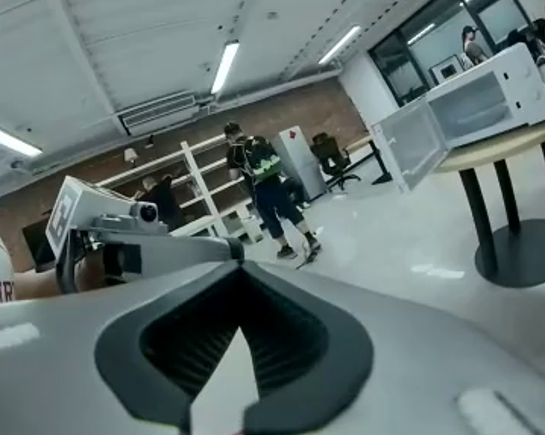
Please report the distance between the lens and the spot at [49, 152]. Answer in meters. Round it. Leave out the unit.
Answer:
3.03
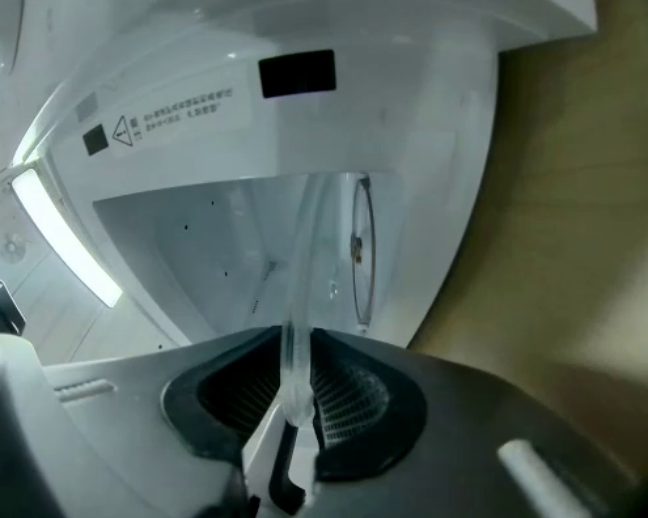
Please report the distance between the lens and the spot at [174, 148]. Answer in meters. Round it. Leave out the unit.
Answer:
0.06
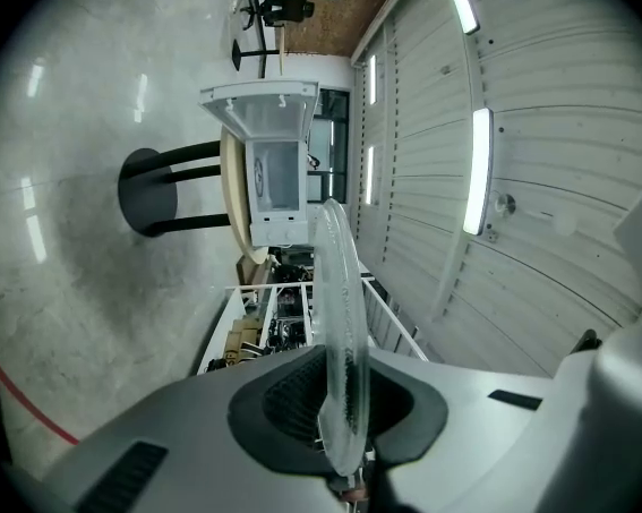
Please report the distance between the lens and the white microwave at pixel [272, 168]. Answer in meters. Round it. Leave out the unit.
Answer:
0.69
